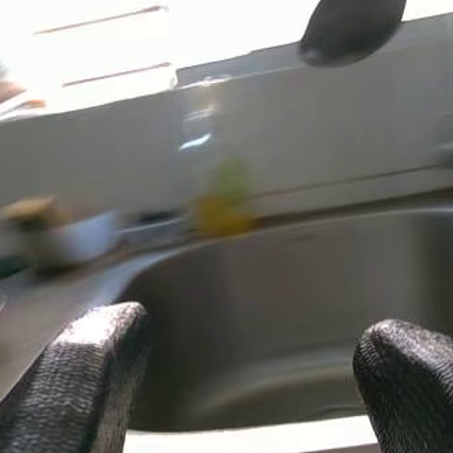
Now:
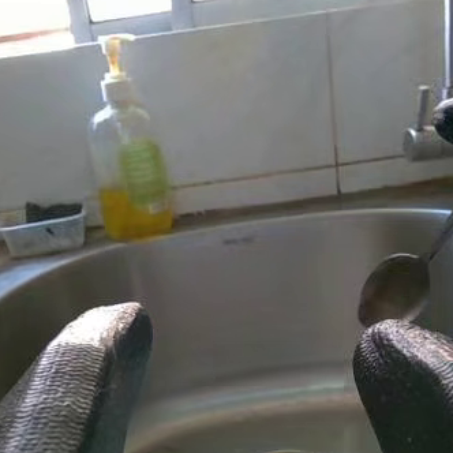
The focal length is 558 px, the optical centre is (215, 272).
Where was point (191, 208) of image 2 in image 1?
[268, 212]
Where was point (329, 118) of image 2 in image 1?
[382, 136]
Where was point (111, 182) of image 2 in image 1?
[206, 192]
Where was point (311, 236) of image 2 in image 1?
[367, 233]
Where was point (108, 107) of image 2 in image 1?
[203, 135]
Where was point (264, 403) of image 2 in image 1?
[329, 370]
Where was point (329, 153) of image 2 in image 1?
[382, 165]
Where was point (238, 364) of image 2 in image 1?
[307, 339]
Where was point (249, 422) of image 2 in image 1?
[316, 385]
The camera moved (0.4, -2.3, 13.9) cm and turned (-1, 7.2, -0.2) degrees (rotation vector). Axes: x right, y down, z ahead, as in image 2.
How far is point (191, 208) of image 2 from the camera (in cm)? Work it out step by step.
Match in image 1: (268, 212)
Lens distortion: small
With the camera's turn undone = (268, 212) rotated by (1, -7.2, 0.2) degrees = (198, 202)
Shift in x = 198 - 191 = 7 px, too small to triangulate
Depth ≈ 58.9 cm
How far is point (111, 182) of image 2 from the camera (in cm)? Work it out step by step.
Match in image 1: (206, 192)
Lens distortion: small
With the camera's turn undone = (206, 192) rotated by (1, -7.2, 0.2) degrees = (136, 181)
Shift in x = 136 - 111 = 25 px
Pixels from centre = 136 - 215 = -79 px
Depth = (focal length × move right - pixels from centre × move ahead) / shift = (558 × 0.4 - (-79) × 13.9) / 25 = (223.2 - (-1098.1)) / 25 = 1321.3 / 25 = 52.9 cm
